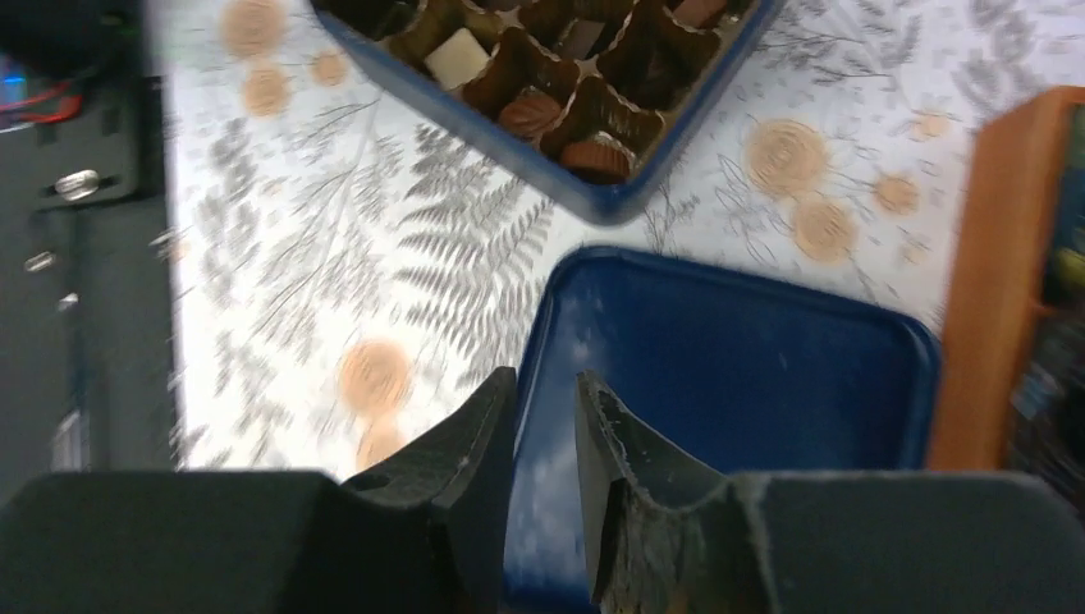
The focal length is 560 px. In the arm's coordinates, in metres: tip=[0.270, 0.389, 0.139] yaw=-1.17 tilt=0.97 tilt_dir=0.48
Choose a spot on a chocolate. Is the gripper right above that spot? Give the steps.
Chocolate: at (529, 115)
Where the gripper would land: (576, 374)
Error right in the image ≈ -0.021 m
Error up in the image ≈ 0.125 m
Image right, in the arm's axes = (cos(yaw), sin(yaw)) = (cos(-1.17), sin(-1.17)) = (0.390, -0.921)
Image up, in the arm's axes = (-sin(yaw), cos(yaw)) = (0.921, 0.390)
Move = error right × image right + error up × image up = -0.021 × (0.390, -0.921) + 0.125 × (0.921, 0.390) = (0.107, 0.068) m
New position = tip + move = (0.270, 0.389) + (0.107, 0.068) = (0.377, 0.457) m
Length of the move = √(0.107² + 0.068²) = 0.127 m
Lined up (within 0.02 m)? 0.127 ≥ 0.02, so no
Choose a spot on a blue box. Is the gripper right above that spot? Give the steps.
Blue box: at (608, 205)
Where the gripper would land: (576, 374)
Error right in the image ≈ 0.017 m
Error up in the image ≈ 0.070 m
Image right, in the arm's axes = (cos(yaw), sin(yaw)) = (cos(-1.17), sin(-1.17)) = (0.390, -0.921)
Image up, in the arm's axes = (-sin(yaw), cos(yaw)) = (0.921, 0.390)
Move = error right × image right + error up × image up = 0.017 × (0.390, -0.921) + 0.070 × (0.921, 0.390) = (0.071, 0.012) m
New position = tip + move = (0.270, 0.389) + (0.071, 0.012) = (0.341, 0.401) m
Length of the move = √(0.071² + 0.012²) = 0.072 m
Lined up (within 0.02 m)? 0.072 ≥ 0.02, so no
